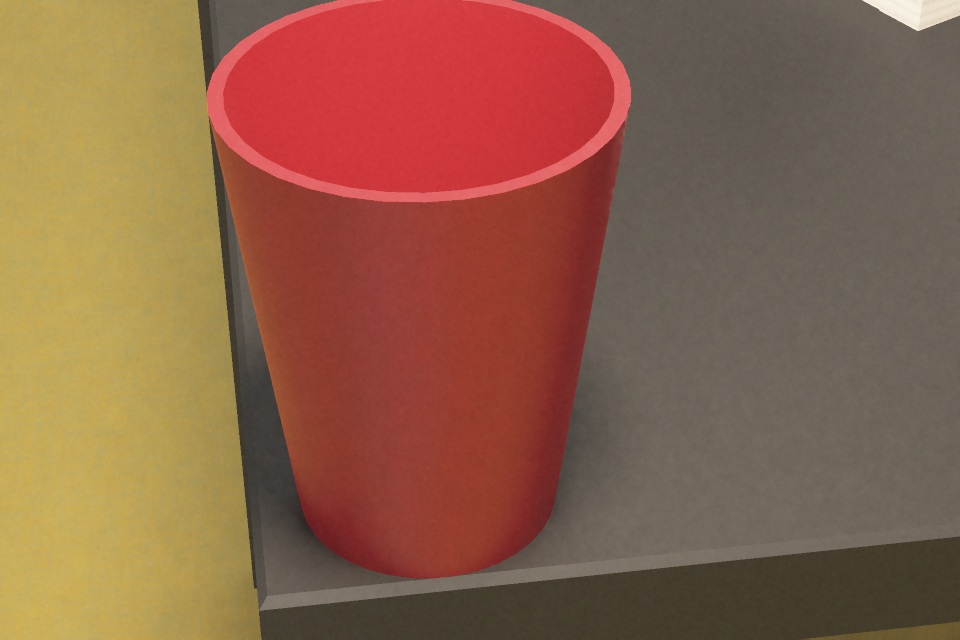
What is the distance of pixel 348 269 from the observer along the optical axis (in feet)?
1.130

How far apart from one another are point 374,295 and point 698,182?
195mm

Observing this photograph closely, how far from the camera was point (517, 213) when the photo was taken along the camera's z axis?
0.339 metres

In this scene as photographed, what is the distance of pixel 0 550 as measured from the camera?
5.211ft

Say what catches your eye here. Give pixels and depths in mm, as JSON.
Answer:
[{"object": "cup", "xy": [422, 288], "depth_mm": 345}]

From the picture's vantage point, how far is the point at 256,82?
37.9 cm

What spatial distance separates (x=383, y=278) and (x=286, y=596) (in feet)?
0.281

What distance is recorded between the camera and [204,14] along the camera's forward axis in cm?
125.1

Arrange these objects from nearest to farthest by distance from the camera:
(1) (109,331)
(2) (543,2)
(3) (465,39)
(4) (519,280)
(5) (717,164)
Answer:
1. (4) (519,280)
2. (3) (465,39)
3. (5) (717,164)
4. (2) (543,2)
5. (1) (109,331)

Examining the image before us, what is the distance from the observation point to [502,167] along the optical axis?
0.406 m

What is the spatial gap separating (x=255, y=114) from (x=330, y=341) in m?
0.052

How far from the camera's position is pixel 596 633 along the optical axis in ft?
1.358

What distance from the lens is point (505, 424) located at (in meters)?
0.375

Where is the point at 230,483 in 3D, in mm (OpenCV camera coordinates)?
(-213, 140, 1655)

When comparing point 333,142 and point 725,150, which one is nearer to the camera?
point 333,142

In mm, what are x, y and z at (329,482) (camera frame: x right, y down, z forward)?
(-30, 33, 389)

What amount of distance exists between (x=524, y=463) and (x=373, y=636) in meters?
0.052
